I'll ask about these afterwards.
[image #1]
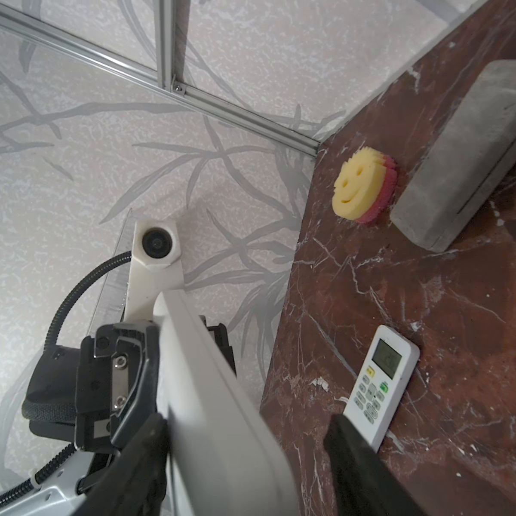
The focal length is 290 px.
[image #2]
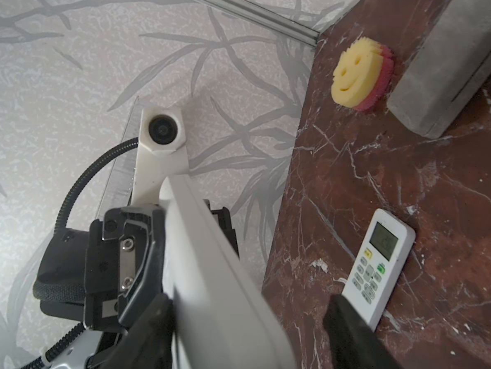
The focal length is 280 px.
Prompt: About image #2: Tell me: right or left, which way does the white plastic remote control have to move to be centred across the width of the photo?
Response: left

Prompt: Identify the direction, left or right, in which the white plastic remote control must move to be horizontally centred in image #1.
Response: left

